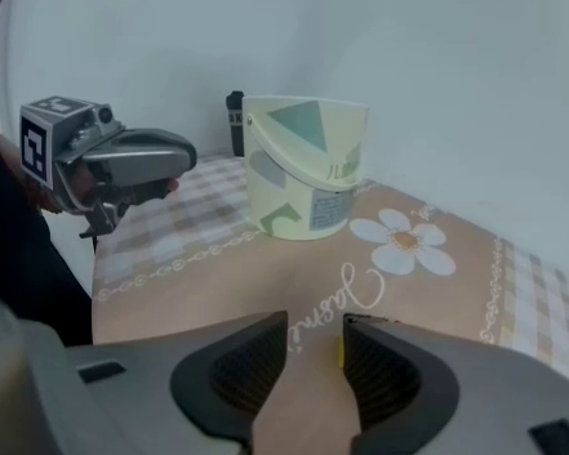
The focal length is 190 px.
<question>Is it more than 200 millimetres from the camera to the point at <369, 59>?</question>
<answer>Yes.</answer>
<question>Pick the farther one: the point at <351, 43> or the point at <311, 161>.</question>
<answer>The point at <351, 43>.</answer>
<question>From the camera's viewpoint, is the point at <356, 374> closer in than the point at <426, 312>?</question>
<answer>Yes.</answer>
<question>For this image, determine the depth of the point at <377, 311>. No need to be exact. Say it as you would aloud.</question>
<answer>One hundred eighty-one millimetres.</answer>
<question>What's the distance to the point at <275, 205> from the camera position? No need to be exact. Say it as you would aloud.</question>
<answer>Two hundred fifty-six millimetres.</answer>
<question>For the log: distance between the point at <351, 43> and the point at <369, 59>? No need to be exact. Say it as you would aloud.</question>
<answer>Eighty-three millimetres.</answer>
<question>Distance of the point at <377, 311> relative to the point at <275, 205>? No need to be exact. Say it as you would aloud.</question>
<answer>One hundred seventy-seven millimetres.</answer>
